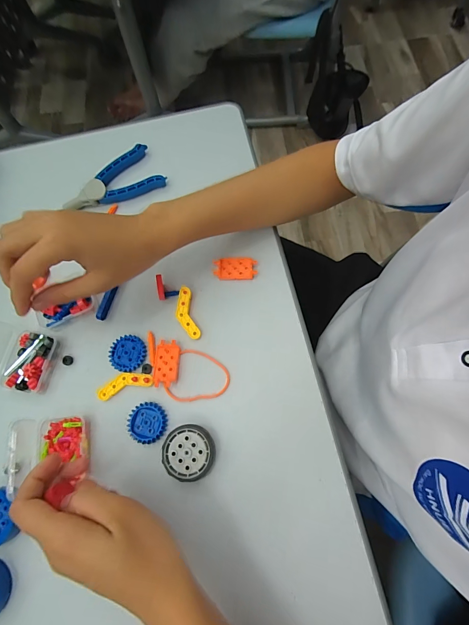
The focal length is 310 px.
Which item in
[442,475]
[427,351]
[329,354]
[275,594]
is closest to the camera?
[442,475]

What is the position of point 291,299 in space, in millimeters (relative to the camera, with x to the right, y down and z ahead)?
(66, -14, 356)

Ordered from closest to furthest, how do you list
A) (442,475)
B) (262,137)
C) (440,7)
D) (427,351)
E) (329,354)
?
(442,475), (427,351), (329,354), (262,137), (440,7)

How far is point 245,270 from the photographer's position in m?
0.36

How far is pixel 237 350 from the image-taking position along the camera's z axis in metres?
0.34

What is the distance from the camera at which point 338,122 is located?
1.16m

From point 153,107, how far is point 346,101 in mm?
666

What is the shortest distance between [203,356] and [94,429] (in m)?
0.14

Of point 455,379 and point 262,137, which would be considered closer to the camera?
point 455,379

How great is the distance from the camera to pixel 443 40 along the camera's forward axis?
1.41 meters

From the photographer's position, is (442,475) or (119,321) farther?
(119,321)

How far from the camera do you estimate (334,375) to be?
41.2 cm

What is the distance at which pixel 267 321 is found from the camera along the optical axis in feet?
1.15

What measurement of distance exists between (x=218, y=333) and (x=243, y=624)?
249 mm

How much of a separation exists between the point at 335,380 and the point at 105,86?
152.4 centimetres

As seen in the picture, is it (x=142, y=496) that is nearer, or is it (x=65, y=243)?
(x=65, y=243)

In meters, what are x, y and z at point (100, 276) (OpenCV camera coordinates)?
(-0.115, -0.031, 0.264)

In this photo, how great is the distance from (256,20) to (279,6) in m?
0.07

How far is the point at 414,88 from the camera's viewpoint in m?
1.33

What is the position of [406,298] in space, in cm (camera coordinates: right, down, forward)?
(15.4, -1.2, 27.9)

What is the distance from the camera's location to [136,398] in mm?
320

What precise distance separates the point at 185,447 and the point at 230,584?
11.7 centimetres

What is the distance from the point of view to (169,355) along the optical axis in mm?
328
